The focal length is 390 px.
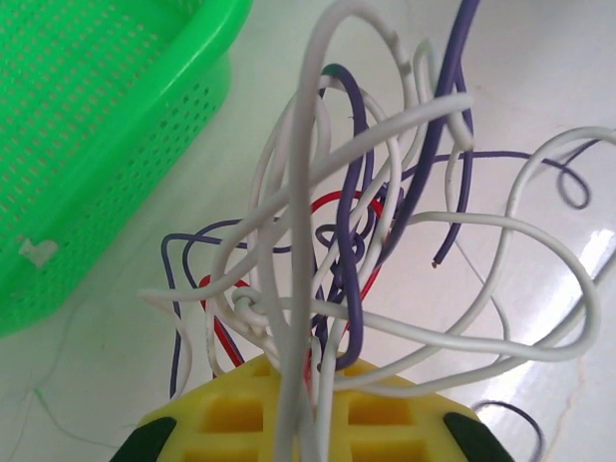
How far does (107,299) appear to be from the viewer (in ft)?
0.703

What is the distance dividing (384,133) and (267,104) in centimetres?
17.7

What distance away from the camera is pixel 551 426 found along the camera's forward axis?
0.623 feet

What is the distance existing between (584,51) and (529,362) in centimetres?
17.2

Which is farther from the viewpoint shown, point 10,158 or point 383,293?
point 10,158

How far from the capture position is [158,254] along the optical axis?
216 millimetres

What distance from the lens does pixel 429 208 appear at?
21.0 centimetres

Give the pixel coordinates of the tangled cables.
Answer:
(307,189)

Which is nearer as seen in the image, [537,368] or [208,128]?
[537,368]

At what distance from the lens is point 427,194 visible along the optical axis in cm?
21.1

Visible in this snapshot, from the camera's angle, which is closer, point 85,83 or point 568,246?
point 568,246

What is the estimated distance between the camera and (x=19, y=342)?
214mm

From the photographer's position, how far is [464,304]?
20.1cm

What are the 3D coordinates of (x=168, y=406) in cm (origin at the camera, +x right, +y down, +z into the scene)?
(-2.4, 3.1, 6.8)

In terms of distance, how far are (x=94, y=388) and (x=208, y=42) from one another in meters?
0.186

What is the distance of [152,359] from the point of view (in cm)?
20.8

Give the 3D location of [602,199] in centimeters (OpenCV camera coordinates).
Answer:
(15.4, -1.7, 20.4)

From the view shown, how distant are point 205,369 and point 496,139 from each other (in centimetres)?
19.9
